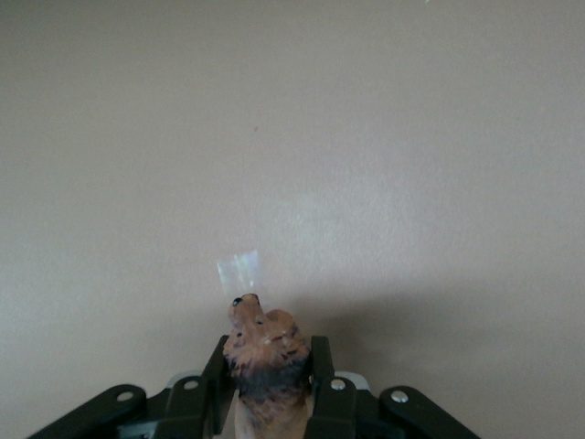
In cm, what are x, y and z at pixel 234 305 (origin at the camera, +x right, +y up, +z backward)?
(-2.2, -2.9, -12.8)

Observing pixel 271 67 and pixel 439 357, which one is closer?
pixel 439 357

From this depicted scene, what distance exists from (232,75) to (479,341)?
199 mm

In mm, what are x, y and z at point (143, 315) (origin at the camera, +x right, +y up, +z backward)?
(-84, -51, -196)

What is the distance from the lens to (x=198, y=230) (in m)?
0.199

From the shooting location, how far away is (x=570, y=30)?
192 mm

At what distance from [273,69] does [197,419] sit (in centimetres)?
18.3

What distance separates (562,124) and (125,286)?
0.832 feet

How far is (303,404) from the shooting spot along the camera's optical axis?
0.434 ft

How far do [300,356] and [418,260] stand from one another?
0.296ft

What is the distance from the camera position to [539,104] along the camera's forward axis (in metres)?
0.189

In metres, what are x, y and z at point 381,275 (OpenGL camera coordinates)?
(0.045, -0.027, -0.186)

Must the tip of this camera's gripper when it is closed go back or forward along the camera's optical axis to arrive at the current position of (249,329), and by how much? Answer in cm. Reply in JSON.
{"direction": "back", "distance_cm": 4.0}

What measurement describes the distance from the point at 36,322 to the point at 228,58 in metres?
0.190

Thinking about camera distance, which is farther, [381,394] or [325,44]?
[325,44]

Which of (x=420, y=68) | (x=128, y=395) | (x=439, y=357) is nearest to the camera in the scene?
(x=128, y=395)

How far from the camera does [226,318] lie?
0.626 ft

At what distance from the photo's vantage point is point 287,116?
0.664 feet

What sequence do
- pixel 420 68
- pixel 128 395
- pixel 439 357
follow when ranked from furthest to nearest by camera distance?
pixel 420 68 > pixel 439 357 > pixel 128 395

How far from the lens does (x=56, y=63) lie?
223 millimetres

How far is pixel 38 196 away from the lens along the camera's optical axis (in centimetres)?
21.2

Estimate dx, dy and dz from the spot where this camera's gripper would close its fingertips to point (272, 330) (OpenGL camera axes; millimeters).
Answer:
(2, 24, 39)

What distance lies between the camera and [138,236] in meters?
0.202

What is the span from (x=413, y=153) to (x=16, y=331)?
0.807ft

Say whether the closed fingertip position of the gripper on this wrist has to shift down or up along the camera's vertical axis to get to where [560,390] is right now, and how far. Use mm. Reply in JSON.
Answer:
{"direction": "down", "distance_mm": 19}

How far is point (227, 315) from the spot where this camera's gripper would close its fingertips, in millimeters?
40

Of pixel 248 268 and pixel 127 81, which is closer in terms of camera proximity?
pixel 248 268
